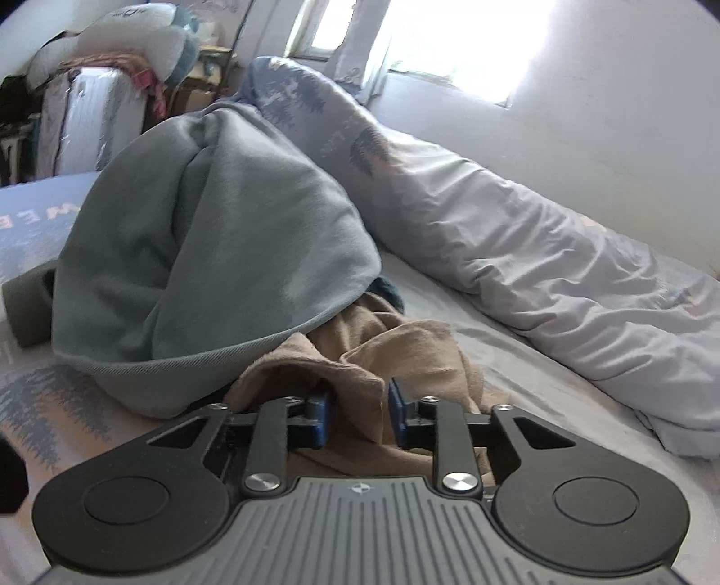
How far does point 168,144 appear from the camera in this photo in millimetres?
199

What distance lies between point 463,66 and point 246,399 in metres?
1.376

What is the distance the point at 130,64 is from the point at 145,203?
1042 mm

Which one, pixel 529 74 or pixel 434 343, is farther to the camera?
pixel 529 74

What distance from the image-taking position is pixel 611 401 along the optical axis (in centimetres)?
38.3

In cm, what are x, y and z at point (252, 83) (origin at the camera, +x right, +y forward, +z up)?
(-25.6, 64.6, 52.6)

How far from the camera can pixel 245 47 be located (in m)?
1.147

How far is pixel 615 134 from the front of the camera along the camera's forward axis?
0.809 m

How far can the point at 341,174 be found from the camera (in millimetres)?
585

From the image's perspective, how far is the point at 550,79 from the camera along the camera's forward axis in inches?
33.21

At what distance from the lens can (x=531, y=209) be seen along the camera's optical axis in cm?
65.3

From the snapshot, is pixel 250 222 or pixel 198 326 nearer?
pixel 198 326

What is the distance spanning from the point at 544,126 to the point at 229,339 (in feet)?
3.945

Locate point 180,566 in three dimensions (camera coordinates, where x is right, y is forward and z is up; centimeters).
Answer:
(-2.6, 3.2, -3.8)

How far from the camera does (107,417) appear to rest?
0.154 meters

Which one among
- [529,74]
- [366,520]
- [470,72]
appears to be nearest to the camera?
[366,520]

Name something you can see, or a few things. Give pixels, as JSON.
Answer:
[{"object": "tan garment", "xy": [360, 360]}]

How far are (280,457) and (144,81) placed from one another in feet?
4.009
